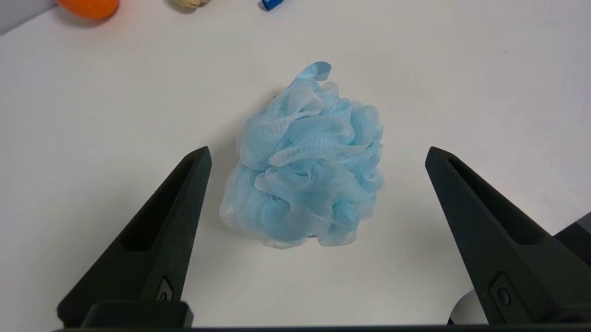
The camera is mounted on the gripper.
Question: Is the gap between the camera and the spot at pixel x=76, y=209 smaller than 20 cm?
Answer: no

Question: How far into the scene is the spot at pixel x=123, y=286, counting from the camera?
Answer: Approximately 6.5 cm.

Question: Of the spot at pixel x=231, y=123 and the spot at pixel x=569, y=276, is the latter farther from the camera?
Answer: no

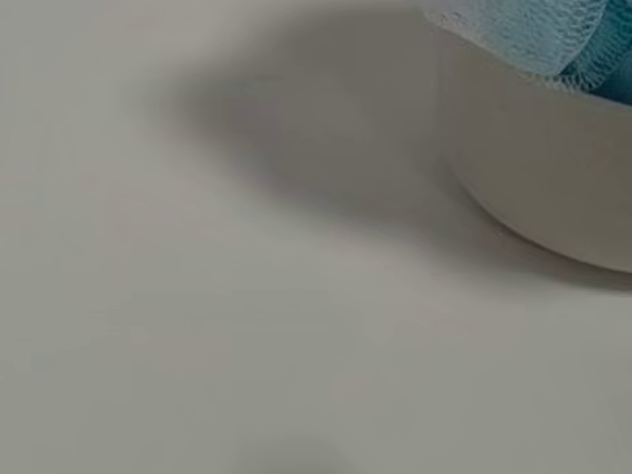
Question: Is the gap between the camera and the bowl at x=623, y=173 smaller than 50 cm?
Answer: yes

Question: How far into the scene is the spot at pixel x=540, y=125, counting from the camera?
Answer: Approximately 23.1 cm.

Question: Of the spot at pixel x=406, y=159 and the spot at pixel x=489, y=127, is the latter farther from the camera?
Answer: no

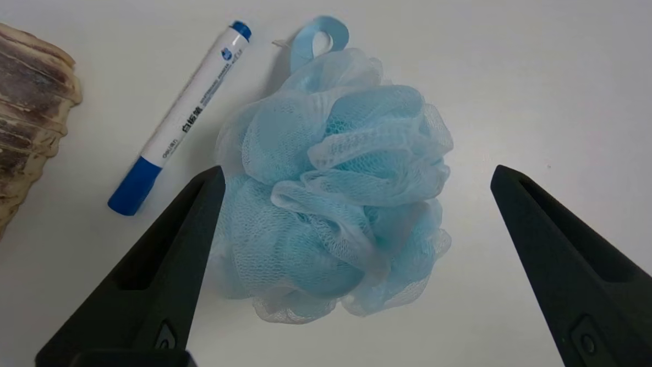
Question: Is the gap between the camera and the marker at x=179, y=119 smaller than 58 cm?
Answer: yes

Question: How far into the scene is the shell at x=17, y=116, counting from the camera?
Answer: Approximately 20.5 cm.

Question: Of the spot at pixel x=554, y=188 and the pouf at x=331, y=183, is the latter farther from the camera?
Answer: no

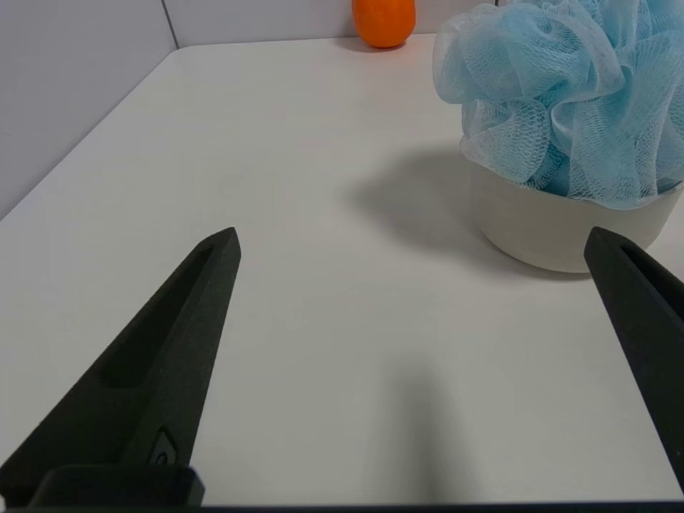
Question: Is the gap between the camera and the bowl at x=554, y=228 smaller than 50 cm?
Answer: yes

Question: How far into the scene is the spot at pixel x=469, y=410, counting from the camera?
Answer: Approximately 19.5 cm.

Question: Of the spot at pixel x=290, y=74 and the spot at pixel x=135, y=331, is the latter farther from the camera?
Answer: no

